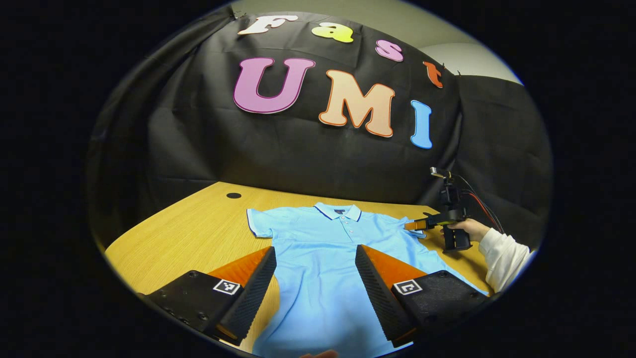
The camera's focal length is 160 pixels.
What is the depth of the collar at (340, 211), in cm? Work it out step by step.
Physical size ≈ 13.9 cm
Edge pixels: (318, 210), (361, 213)
Apparent size = √((361 - 318)² + (213 - 210)²) = 43 px
Distance from the camera = focal length · physical size / apparent size = 160 · 13.9 / 43 = 51.7 cm
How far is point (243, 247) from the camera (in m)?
0.253
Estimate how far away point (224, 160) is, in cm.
56.5
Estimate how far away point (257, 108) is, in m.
0.515
